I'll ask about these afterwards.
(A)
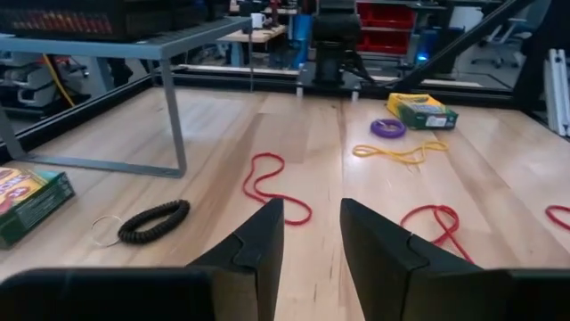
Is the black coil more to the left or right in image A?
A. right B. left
B
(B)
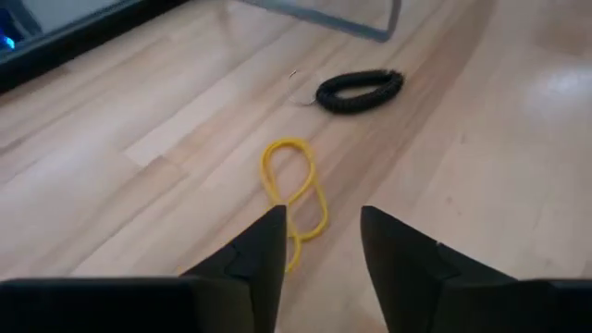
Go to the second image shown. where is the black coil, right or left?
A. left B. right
B
